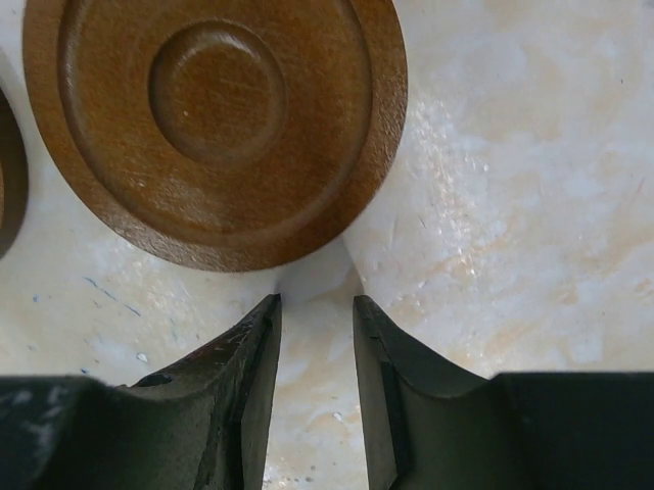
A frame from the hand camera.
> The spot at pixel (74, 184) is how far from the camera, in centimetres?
Approximately 12.3cm.
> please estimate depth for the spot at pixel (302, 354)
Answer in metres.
It's about 0.159m away.
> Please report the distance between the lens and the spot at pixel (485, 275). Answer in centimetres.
14.7cm or so.
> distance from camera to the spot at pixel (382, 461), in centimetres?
About 7.8cm from the camera.
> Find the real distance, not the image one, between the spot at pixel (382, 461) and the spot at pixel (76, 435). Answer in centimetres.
Roughly 6.1cm.
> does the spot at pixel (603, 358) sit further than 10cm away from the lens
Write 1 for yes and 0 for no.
1
